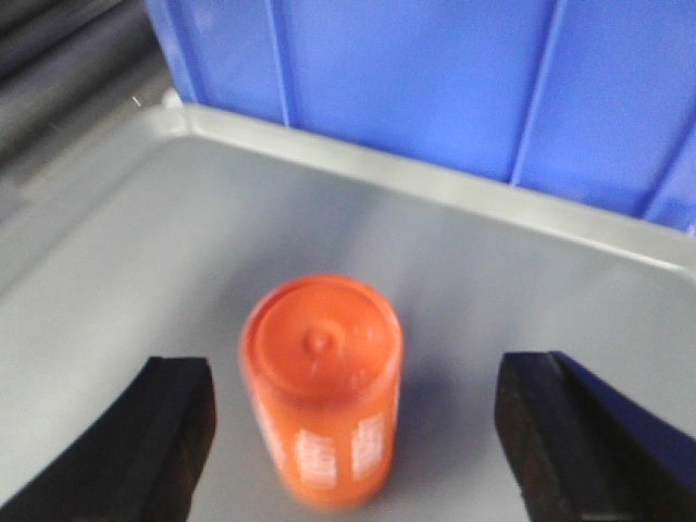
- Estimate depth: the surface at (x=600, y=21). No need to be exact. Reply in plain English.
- The surface at (x=600, y=21) is at a depth of 8 inches.
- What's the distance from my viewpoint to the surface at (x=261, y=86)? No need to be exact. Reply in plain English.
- Looking through the camera, the surface at (x=261, y=86) is about 12 inches away.
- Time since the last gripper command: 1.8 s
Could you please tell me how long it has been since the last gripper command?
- 1.8 seconds
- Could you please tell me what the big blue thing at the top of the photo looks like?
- It looks like the ribbed side of a blue plastic bin or crate, though only part of it is in view.
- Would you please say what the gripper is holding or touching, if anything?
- The gripper doesn't appear to be holding anything, as its dark fingers are apart with open space between them.
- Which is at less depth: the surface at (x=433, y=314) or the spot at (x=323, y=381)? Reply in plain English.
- Of the two, the surface at (x=433, y=314) and the spot at (x=323, y=381), the one nearest the camera is the spot at (x=323, y=381).
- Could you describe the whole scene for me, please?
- A short, rounded orange-red object with pale rectangular highlights rests on a smooth grey surface with a raised, light-coloured rim. Two dark gripper fingers reach in from the bottom corners, on either side of it. Behind the rim there is a ribbed blue surface, with dark blurry shapes at the upper left.
